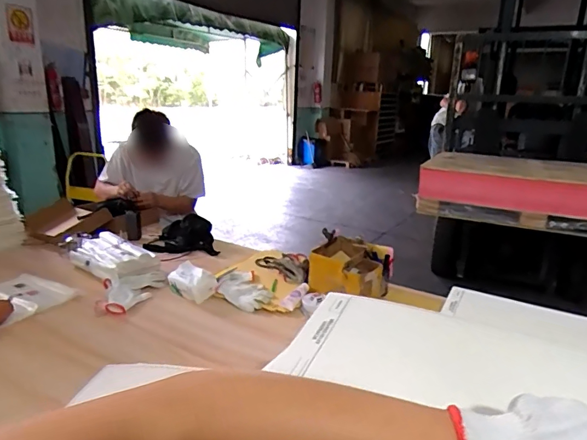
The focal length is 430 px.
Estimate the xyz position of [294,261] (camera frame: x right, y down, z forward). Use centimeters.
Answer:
(0.3, 14.8, 155.5)

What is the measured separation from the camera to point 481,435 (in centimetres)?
29.5

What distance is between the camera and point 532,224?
2.242m

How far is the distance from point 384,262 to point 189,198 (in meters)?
1.404

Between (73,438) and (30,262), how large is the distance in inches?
65.90

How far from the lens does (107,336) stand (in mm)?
1255

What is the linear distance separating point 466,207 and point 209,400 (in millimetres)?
2320

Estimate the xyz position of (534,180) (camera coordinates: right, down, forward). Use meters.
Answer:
(1.218, -0.201, 2.195)

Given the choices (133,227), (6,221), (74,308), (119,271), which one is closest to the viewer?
(74,308)

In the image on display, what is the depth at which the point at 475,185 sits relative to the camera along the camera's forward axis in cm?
231.1

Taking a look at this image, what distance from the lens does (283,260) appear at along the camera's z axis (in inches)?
62.88

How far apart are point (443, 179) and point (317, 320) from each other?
2.051m

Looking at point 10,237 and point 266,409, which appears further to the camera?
point 10,237

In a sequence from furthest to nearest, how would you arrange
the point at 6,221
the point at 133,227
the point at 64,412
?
1. the point at 133,227
2. the point at 6,221
3. the point at 64,412

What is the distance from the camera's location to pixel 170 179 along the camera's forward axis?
2.382 m

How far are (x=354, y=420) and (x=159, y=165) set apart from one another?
2241 millimetres

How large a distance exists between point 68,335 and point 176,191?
1242mm

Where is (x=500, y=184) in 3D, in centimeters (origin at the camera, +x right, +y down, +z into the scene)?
(108.0, -18.7, 225.9)

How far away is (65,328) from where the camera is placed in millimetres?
1256

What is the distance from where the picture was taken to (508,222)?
2323 mm

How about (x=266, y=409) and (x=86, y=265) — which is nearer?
(x=266, y=409)

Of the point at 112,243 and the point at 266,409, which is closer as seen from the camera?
the point at 266,409

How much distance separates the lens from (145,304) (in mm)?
1365
